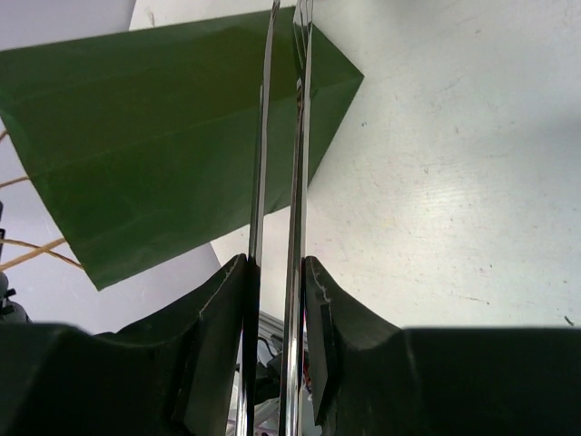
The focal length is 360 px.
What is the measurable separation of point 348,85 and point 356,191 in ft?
0.40

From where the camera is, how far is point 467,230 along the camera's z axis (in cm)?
30.5

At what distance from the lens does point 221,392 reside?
99 millimetres

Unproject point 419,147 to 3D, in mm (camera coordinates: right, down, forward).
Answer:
(112, -66, 308)

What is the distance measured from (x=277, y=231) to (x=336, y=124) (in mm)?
272

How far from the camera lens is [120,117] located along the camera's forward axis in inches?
9.08

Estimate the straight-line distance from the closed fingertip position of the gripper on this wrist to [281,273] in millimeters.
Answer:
524

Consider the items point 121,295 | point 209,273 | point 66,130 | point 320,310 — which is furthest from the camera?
point 209,273

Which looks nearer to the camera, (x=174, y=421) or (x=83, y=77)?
(x=174, y=421)

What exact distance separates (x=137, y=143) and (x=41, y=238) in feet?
2.51

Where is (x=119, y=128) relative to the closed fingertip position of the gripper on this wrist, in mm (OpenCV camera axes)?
(-104, -77, 77)

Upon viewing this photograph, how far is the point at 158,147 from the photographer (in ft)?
0.78

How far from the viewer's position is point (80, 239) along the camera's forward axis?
263 millimetres

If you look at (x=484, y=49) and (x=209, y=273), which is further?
(x=209, y=273)

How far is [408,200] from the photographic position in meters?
0.34

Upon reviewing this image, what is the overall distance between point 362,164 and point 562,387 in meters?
0.35

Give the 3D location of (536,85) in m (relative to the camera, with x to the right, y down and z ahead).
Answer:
(0.154, -0.086, 0.220)

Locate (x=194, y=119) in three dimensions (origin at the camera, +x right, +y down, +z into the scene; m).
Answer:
(-0.066, -0.072, 0.245)

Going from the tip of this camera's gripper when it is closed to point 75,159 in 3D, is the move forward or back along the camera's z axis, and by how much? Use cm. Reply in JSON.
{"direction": "forward", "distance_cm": 6.1}

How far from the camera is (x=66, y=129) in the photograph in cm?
21.7

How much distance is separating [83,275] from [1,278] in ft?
1.43

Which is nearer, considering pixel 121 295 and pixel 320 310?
pixel 320 310

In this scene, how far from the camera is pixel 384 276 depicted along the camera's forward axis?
1.392 feet

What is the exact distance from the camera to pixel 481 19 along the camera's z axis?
0.748 ft

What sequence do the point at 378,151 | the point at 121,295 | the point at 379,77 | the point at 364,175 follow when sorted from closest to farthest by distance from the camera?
1. the point at 379,77
2. the point at 378,151
3. the point at 364,175
4. the point at 121,295

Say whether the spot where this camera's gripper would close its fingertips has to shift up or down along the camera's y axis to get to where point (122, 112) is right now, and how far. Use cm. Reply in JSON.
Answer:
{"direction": "up", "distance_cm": 9.0}

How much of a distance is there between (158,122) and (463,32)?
0.22 m
